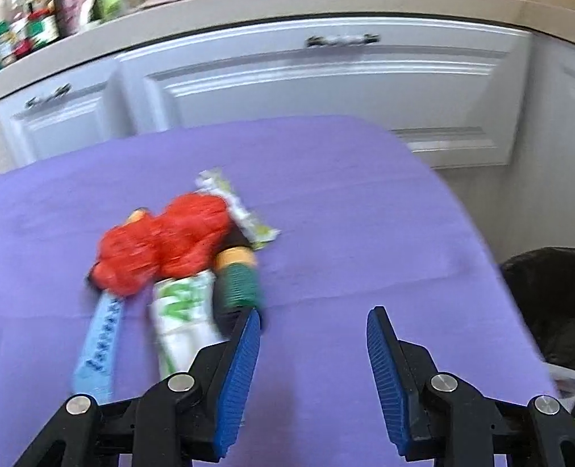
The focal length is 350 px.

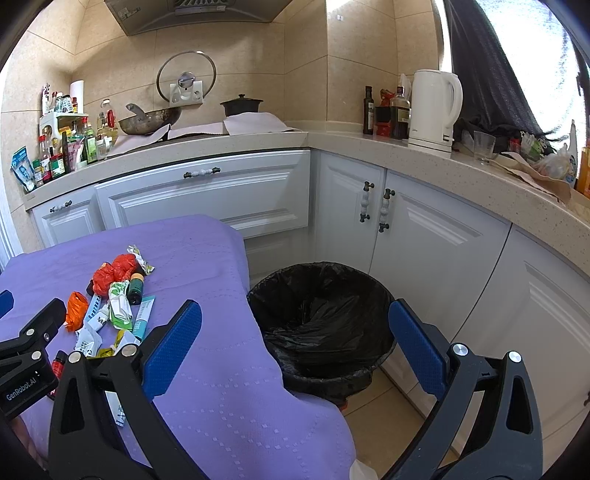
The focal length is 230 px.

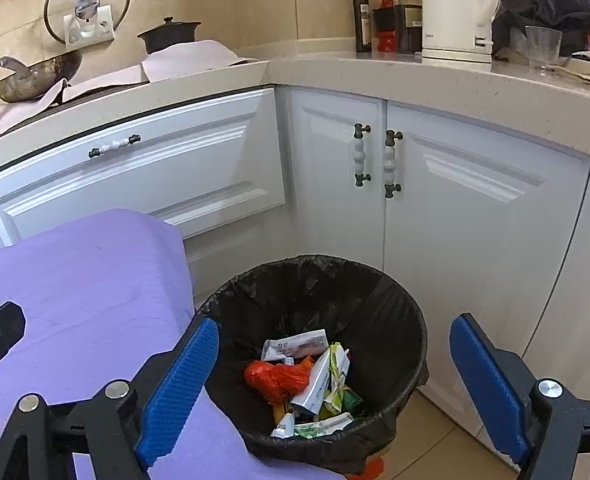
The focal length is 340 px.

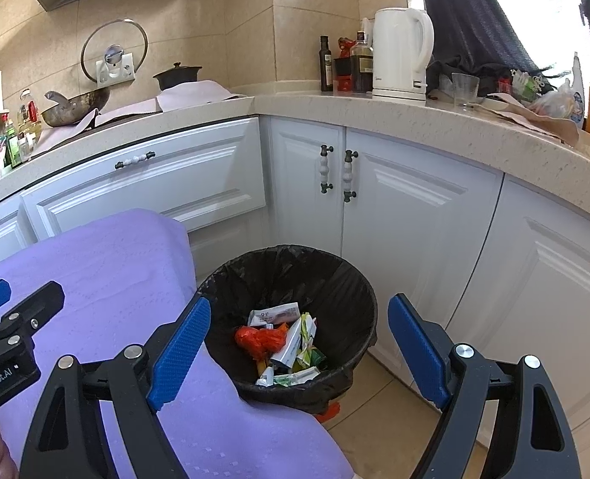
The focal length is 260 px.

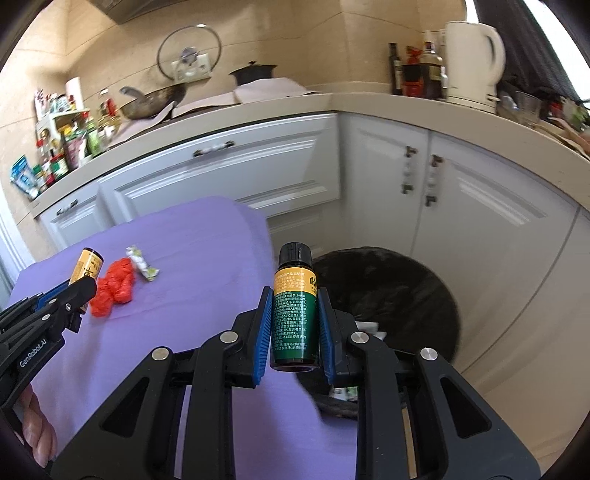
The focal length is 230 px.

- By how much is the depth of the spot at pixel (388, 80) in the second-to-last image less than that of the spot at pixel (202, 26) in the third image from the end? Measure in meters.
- 0.565 m
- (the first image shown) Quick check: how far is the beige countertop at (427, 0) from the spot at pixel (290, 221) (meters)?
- About 0.524 m
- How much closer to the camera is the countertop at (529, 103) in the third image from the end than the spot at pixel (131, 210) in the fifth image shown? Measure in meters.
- 0.287 m
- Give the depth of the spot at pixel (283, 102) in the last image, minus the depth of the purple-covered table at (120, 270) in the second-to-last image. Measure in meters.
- 0.284 m
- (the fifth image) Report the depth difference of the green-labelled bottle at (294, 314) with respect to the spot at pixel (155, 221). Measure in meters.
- About -0.296 m
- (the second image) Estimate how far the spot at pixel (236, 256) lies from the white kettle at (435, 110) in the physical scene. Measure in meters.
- About 0.662 m
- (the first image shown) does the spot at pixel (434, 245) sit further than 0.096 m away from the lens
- Yes
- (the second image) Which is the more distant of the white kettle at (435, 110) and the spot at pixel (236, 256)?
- The white kettle at (435, 110)
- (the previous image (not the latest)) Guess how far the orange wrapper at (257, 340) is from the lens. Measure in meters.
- About 0.385 m
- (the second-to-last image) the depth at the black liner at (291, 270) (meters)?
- About 0.475 m
